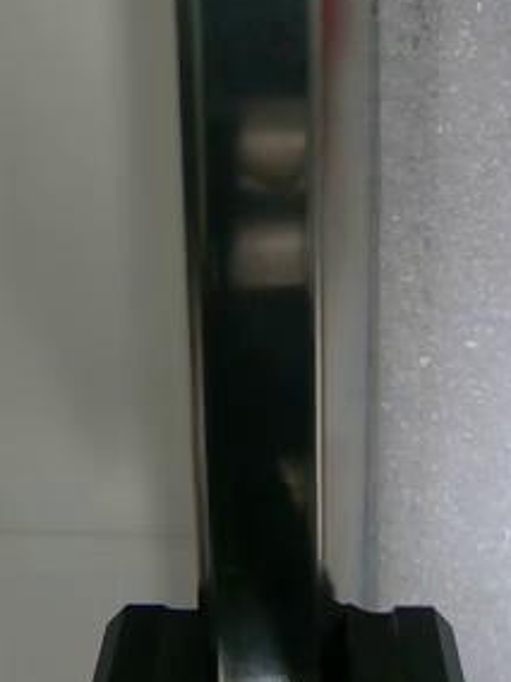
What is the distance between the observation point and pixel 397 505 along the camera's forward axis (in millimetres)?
122

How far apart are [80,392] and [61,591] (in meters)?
0.030

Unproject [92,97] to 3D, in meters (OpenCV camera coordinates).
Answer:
(-0.019, -0.028, 0.106)

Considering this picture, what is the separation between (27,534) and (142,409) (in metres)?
0.025

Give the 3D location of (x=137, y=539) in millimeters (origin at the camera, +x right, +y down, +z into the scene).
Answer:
(-15, 25, 131)

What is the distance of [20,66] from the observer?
10.4 cm

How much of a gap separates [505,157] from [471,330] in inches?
0.81

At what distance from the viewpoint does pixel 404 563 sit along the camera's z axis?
12.6 cm

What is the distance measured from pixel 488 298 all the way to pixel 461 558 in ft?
0.114

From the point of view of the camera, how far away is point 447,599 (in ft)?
0.417

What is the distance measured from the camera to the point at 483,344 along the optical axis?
4.37 inches

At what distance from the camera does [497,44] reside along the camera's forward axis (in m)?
0.098

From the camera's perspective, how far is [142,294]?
4.56 inches

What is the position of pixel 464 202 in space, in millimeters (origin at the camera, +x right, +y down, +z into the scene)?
(23, -15, 103)

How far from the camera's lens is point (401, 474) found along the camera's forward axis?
0.120 metres

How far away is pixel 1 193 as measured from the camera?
4.37 inches
